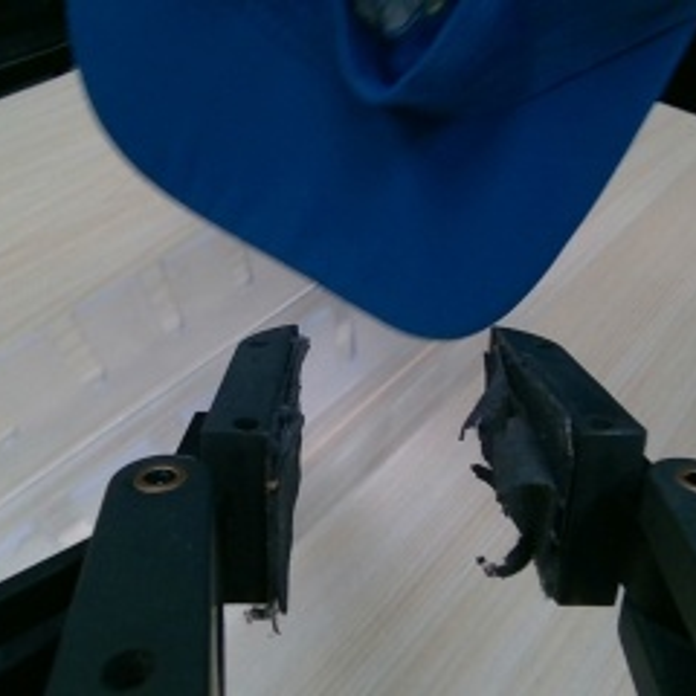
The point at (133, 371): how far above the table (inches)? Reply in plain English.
Relative to the table, the height of the point at (133, 371) is 0.6 inches.
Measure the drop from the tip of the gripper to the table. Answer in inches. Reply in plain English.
To bring its tips level with the table, the hand must descend 5.5 inches.
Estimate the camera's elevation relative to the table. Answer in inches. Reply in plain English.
The camera is 9.1 inches above the table.
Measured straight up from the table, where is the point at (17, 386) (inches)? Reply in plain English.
Relative to the table, the height of the point at (17, 386) is 1.9 inches.
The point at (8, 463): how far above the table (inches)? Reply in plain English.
Relative to the table, the height of the point at (8, 463) is 0.7 inches.
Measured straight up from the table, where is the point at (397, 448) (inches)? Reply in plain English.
The point at (397, 448) is 0.0 inches above the table.
